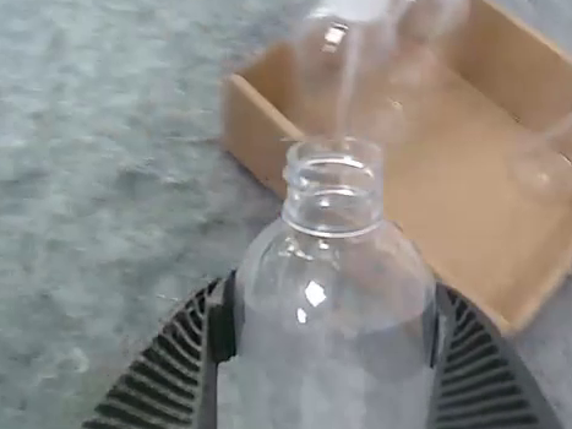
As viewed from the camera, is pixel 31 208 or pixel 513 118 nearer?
pixel 31 208

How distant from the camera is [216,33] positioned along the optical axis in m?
0.356

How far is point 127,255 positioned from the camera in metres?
0.271

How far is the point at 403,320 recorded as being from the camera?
0.384 ft

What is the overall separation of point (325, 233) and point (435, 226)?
0.192 meters

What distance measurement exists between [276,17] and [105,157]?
15.3 centimetres

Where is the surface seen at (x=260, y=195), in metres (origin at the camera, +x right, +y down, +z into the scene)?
(-0.014, -0.010, 0.297)

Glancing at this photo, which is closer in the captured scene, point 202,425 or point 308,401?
point 202,425

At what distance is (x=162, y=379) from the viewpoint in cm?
9.9

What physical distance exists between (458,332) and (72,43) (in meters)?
0.306

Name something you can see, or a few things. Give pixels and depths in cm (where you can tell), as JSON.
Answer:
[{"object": "box", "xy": [256, 114], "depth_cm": 26.2}, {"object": "clear bottle", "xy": [334, 273]}]

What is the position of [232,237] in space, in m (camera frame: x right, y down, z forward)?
(-0.027, 0.011, 0.282)

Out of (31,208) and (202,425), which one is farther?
(31,208)

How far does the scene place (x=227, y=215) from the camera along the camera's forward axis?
0.948 feet

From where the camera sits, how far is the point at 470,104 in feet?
1.137

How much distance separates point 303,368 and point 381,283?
0.025 m

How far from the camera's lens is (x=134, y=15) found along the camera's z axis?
1.167ft

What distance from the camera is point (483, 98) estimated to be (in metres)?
0.350
